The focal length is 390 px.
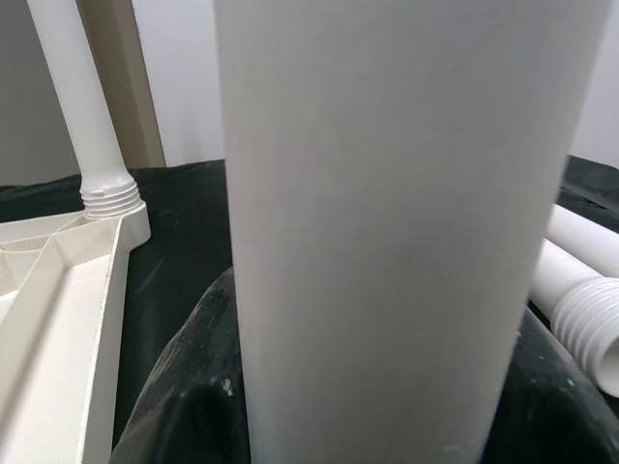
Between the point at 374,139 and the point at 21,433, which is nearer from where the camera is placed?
the point at 374,139

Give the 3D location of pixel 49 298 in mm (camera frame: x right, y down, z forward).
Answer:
(-214, 58, 321)

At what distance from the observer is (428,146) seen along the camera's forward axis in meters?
0.05

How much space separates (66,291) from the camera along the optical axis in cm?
33.6

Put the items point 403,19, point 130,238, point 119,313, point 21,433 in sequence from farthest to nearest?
1. point 130,238
2. point 119,313
3. point 21,433
4. point 403,19

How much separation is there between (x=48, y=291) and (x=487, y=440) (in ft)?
1.18

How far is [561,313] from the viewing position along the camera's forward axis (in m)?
0.24

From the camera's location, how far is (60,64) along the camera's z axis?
351 millimetres

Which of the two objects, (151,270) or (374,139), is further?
(151,270)

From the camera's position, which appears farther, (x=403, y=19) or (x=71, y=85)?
(x=71, y=85)

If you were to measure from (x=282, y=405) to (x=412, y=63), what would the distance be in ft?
0.16

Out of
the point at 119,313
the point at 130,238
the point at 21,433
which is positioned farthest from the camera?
the point at 130,238

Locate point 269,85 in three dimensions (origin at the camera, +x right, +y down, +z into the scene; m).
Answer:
(-0.005, -0.018, 0.051)

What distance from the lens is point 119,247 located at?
1.179 feet

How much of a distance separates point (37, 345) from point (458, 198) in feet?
1.03

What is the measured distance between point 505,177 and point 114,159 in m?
0.41

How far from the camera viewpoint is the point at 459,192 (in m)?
0.05

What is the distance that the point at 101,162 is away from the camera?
380 millimetres

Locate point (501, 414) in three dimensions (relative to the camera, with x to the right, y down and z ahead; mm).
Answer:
(30, 29, 60)

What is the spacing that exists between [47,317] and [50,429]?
0.12m

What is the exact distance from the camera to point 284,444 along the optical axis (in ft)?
0.19

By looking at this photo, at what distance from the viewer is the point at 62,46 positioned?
34.8 cm

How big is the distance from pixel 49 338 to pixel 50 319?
0.090 ft
